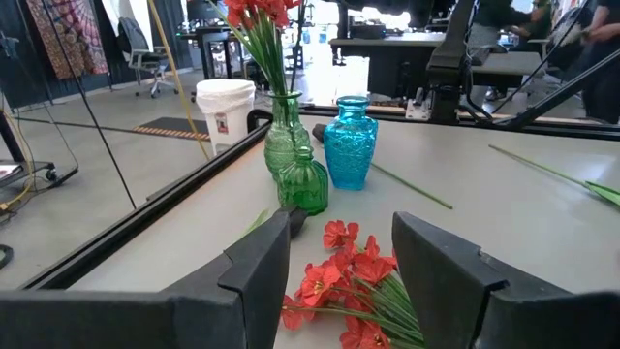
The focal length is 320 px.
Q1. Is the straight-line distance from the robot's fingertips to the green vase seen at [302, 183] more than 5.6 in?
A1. Yes

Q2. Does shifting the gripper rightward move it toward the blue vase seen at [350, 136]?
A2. Yes

